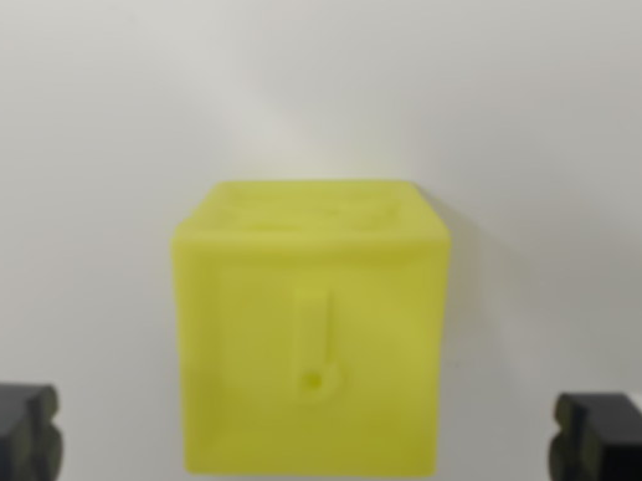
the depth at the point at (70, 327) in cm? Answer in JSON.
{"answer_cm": 18.0}
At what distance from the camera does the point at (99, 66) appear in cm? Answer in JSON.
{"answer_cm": 16.1}
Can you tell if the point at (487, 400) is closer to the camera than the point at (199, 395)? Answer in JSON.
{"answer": false}
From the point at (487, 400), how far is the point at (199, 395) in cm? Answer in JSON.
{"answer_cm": 9.6}
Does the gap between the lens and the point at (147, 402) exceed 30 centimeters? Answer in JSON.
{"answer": false}
